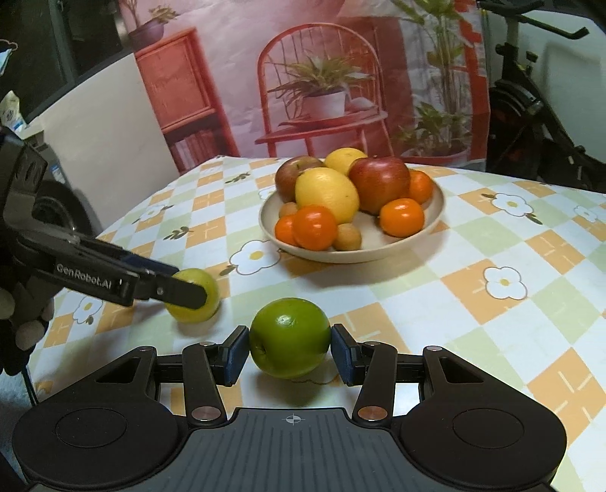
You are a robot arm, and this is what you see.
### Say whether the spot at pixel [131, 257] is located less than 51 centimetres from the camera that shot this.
Yes.

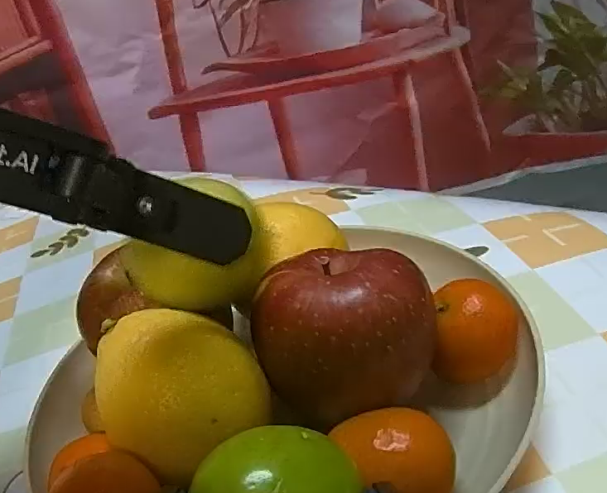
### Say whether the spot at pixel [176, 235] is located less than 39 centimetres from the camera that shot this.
Yes.

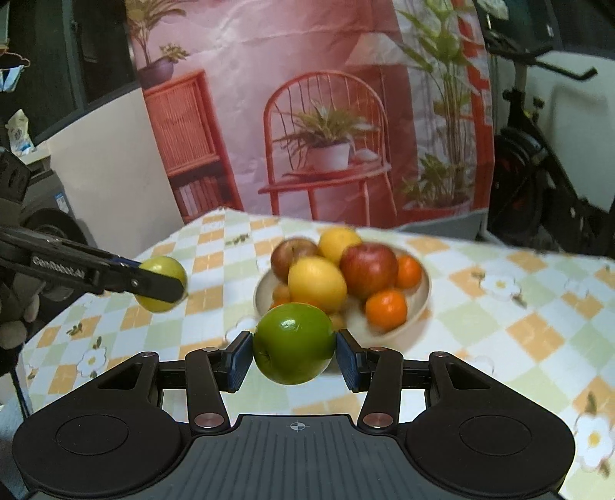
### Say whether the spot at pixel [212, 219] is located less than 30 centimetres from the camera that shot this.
No.

